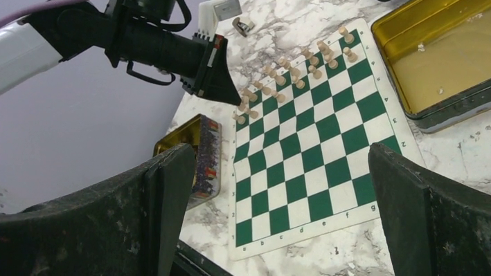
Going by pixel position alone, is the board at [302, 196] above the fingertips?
No.
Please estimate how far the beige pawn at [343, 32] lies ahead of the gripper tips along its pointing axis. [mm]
It's 343 mm.
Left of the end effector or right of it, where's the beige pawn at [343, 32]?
Right, as far as I can tell.
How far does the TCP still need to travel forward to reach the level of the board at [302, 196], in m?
0.109 m in the pointing direction.
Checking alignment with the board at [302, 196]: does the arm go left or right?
Pretty sure it's right.
